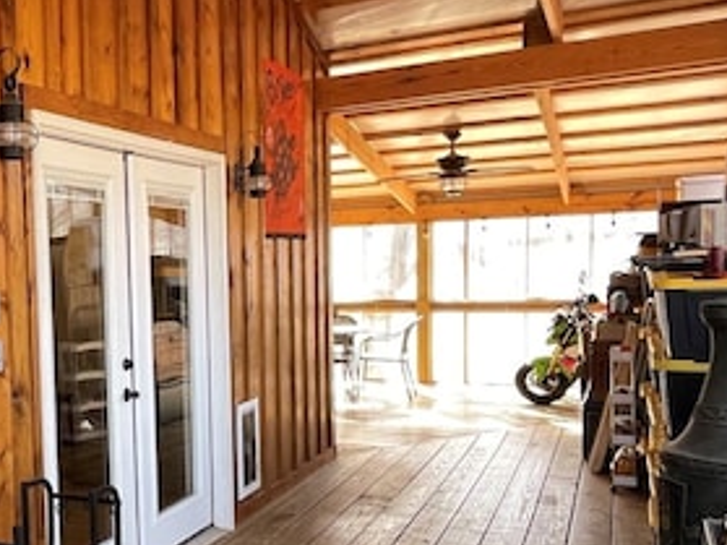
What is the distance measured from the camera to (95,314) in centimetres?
346

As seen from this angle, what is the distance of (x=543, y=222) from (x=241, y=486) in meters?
7.19

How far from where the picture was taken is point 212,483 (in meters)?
4.36

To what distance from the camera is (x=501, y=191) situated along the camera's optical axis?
10783 mm

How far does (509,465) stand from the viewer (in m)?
6.04

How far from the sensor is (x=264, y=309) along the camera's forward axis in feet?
16.6

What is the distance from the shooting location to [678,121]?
28.1 ft

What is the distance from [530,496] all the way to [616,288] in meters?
1.86

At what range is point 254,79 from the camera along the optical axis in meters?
5.08

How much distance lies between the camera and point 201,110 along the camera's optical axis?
4.35 meters

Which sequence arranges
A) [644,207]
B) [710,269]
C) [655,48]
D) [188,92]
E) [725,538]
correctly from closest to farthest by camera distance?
[725,538] < [710,269] < [188,92] < [655,48] < [644,207]

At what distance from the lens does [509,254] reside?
10980mm

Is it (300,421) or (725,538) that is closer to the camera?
(725,538)

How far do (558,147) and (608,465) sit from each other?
13.0 feet

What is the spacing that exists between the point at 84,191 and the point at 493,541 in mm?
2788

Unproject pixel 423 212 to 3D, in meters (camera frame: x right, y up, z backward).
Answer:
(0.76, 0.78, -10.93)

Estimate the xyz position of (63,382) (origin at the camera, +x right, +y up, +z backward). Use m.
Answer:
(-1.28, -0.47, -3.24)

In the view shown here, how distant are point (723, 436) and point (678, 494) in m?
0.48

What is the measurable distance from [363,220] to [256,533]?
7.30m

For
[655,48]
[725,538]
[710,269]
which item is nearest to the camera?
[725,538]

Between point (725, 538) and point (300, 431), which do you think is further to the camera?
point (300, 431)

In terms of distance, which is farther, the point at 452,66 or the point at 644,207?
the point at 644,207

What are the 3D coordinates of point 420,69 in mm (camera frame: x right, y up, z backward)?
(389, 1472, -6007)
